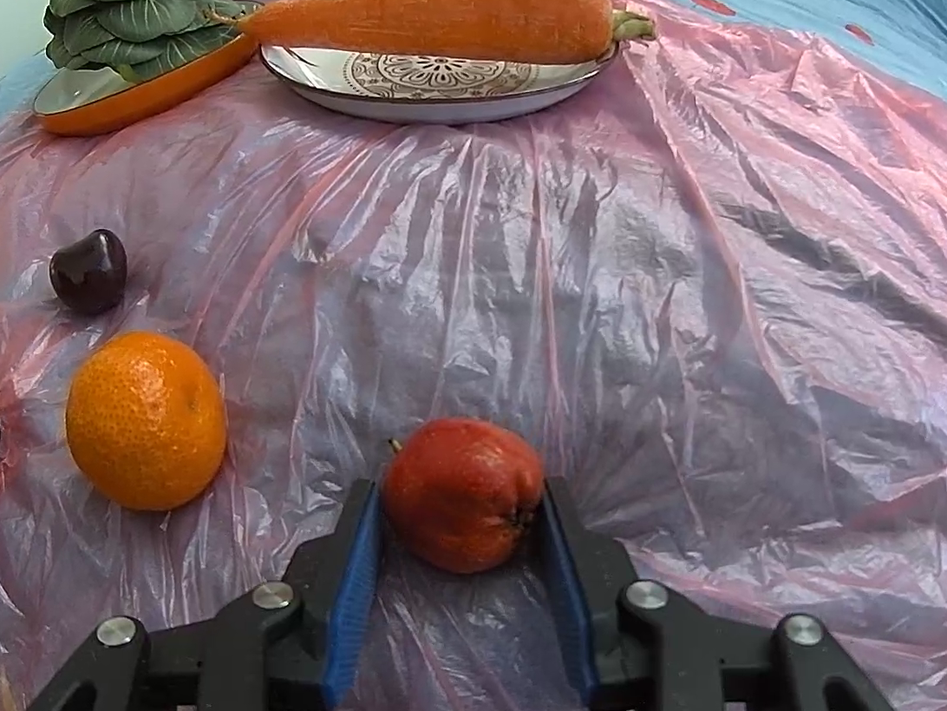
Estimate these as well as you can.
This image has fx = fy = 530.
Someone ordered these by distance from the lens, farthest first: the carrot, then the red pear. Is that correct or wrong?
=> correct
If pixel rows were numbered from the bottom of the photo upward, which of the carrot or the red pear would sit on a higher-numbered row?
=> the carrot
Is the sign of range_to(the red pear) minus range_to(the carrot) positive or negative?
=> negative
